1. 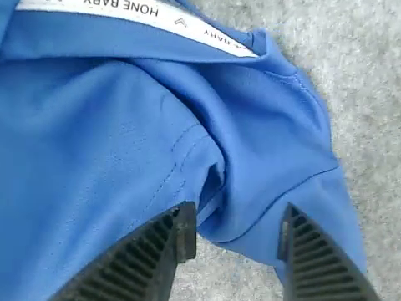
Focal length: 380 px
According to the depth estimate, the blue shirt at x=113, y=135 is 14 cm from the camera.
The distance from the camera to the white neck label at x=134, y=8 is 13 cm.
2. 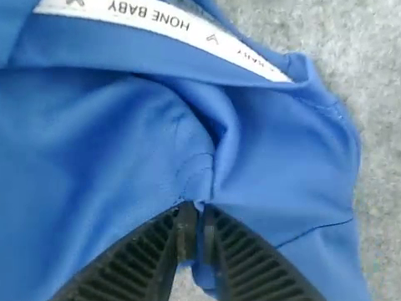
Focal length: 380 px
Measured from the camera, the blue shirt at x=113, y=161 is 14 cm away.
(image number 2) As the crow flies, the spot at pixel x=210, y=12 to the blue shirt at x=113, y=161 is 7 cm.
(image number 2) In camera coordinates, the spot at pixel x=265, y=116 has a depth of 15 cm.
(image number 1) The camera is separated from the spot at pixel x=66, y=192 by 14 cm.
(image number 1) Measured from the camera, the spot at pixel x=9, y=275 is 13 cm away.
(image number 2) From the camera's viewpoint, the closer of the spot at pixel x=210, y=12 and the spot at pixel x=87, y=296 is the spot at pixel x=87, y=296.
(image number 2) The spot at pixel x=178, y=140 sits 14 cm from the camera.
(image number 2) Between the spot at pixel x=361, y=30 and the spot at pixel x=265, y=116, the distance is 6 cm.
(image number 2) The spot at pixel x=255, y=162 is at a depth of 14 cm.
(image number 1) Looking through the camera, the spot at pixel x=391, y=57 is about 17 cm away.
